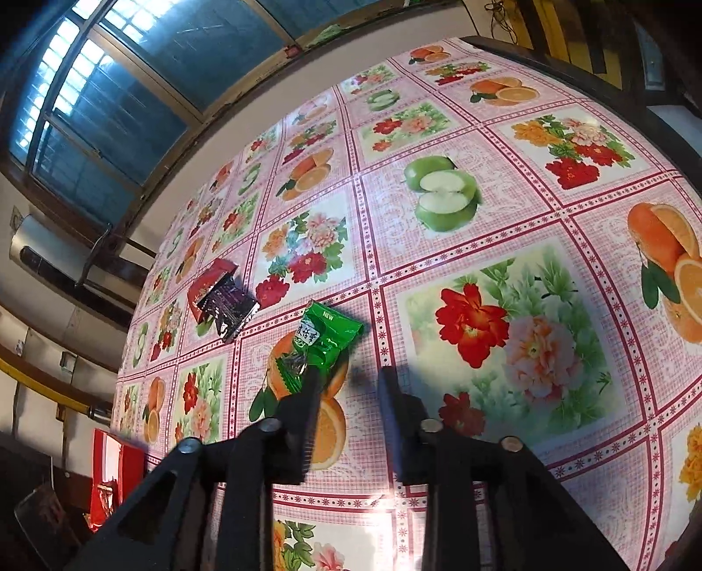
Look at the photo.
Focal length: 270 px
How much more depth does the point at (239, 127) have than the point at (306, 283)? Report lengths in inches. 31.2
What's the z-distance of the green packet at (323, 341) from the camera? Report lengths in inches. 6.0
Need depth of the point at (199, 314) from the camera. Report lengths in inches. 10.4
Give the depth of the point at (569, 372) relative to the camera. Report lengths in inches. 3.3
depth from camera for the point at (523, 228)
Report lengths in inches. 4.9
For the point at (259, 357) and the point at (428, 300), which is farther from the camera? point at (259, 357)
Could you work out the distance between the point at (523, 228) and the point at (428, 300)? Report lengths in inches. 2.8
